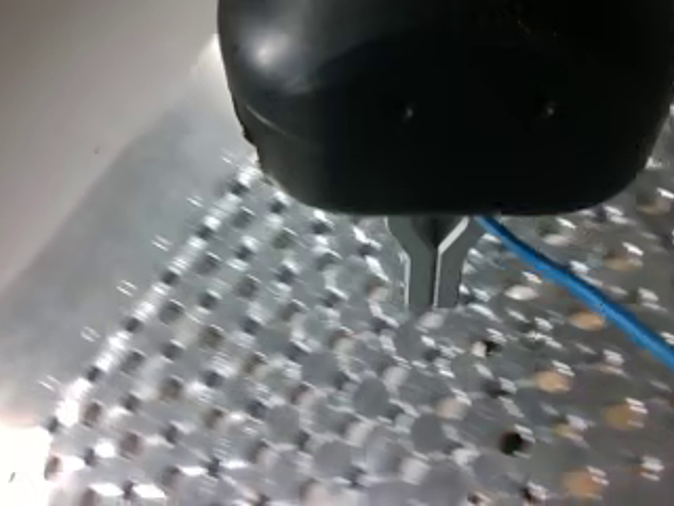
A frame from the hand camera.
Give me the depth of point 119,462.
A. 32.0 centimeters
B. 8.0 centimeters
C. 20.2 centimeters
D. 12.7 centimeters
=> C
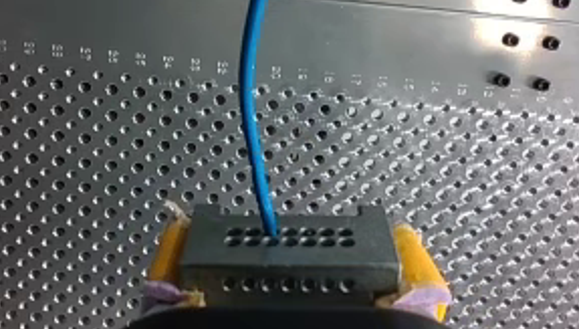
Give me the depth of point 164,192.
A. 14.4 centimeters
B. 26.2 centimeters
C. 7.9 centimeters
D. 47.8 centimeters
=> D
